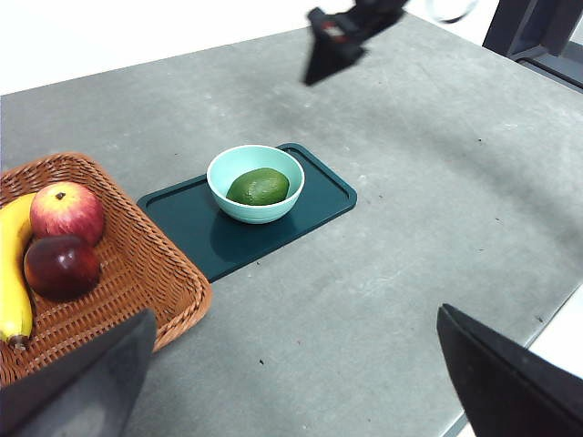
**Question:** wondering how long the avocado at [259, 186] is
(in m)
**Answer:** 0.07 meters

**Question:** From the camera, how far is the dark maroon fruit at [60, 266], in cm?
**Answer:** 38 centimeters

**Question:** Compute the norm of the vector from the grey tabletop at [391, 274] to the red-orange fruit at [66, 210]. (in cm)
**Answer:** 36 centimeters

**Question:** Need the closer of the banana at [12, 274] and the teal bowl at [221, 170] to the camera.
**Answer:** The banana

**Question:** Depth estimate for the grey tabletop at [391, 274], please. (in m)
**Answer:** 0.50 meters

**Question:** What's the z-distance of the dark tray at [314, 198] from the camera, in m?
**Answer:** 0.57 meters

